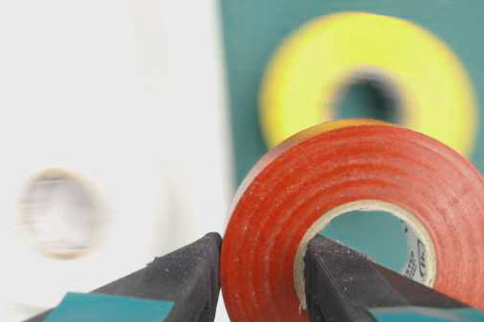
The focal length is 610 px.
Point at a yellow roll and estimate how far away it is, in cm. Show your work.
Location: (341, 48)
Edge pixels: (263, 76), (471, 87)
Apparent size = √((471 - 263)² + (87 - 76)²) = 208 px
Physical size ≈ 8.1 cm
Distance = focal length × physical size / apparent size = 610 × 8.1 / 208 = 23.8 cm
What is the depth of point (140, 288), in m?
0.103
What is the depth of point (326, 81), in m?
0.227
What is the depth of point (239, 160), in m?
0.243
